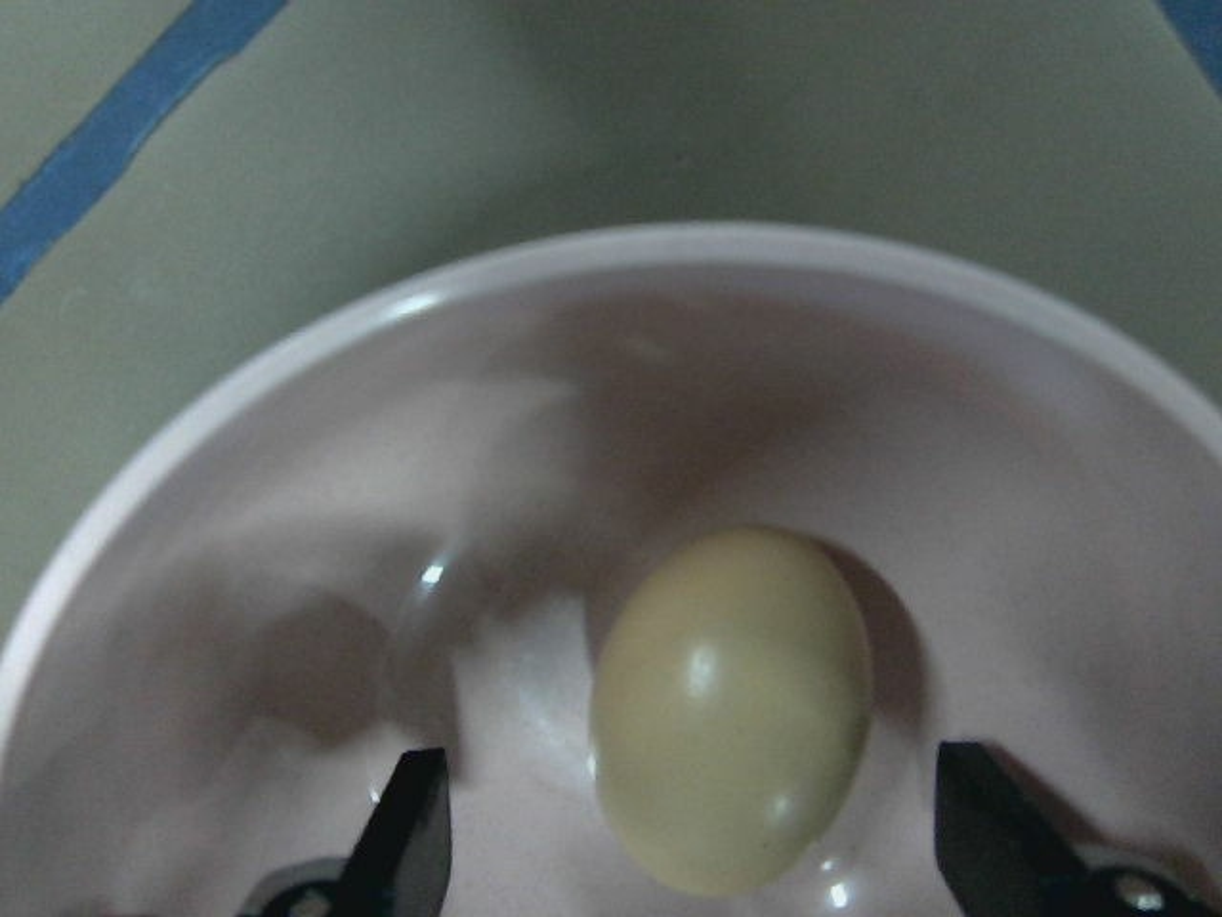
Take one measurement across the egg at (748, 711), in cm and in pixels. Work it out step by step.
Real size ≈ 4.2 cm
Edges: (590, 711), (871, 711)
Size in pixels = 871 - 590 = 281 px
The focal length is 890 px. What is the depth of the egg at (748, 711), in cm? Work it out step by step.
Distance from the camera = focal length · real size / size in pixels = 890 · 4.2 / 281 = 13.3 cm
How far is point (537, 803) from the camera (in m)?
0.16
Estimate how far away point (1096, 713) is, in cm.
13.6
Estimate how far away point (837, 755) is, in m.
0.13
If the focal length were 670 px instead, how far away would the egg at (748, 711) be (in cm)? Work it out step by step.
Distance from the camera = focal length · real size / size in pixels = 670 · 4.2 / 281 = 10.0 cm
